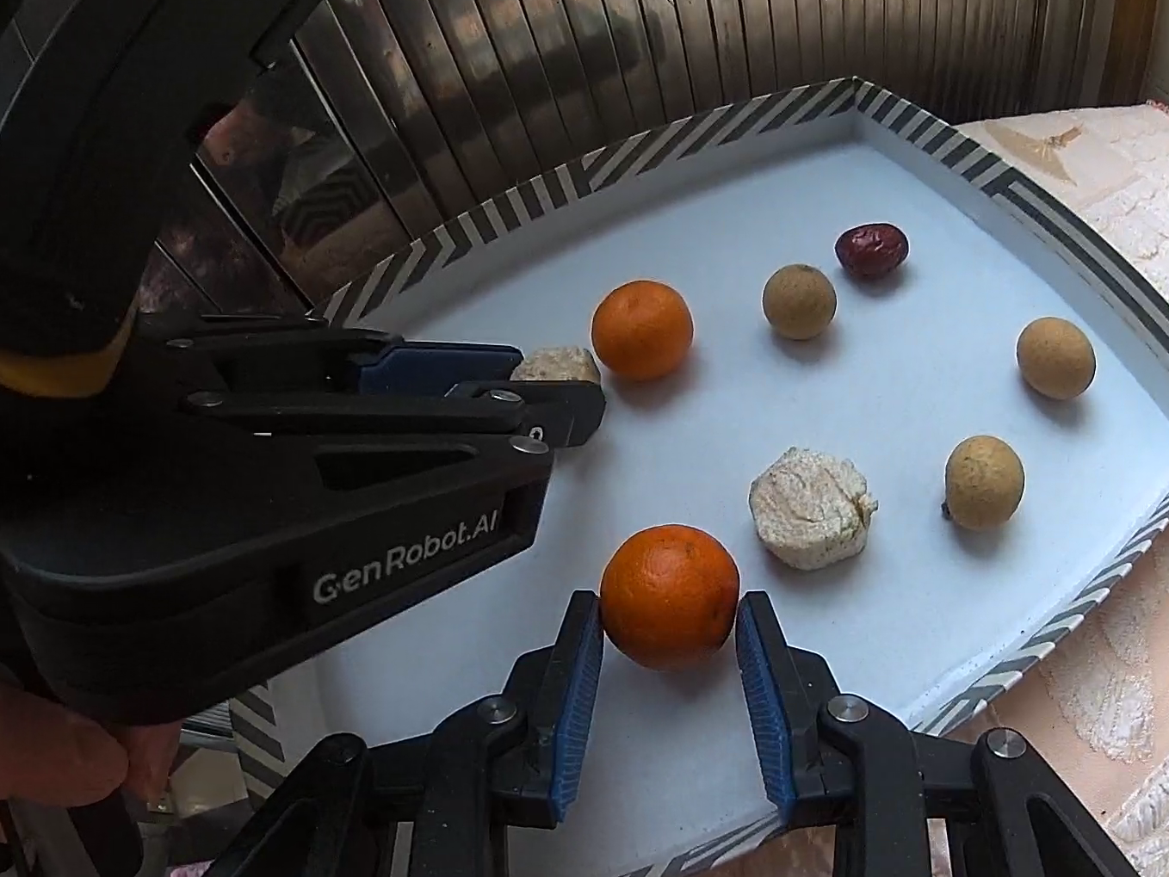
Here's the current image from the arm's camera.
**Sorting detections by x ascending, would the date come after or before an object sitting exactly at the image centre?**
after

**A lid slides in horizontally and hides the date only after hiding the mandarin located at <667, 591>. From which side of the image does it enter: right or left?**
left

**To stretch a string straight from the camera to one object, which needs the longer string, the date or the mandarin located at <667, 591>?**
the date

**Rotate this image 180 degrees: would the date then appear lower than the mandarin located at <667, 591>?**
yes

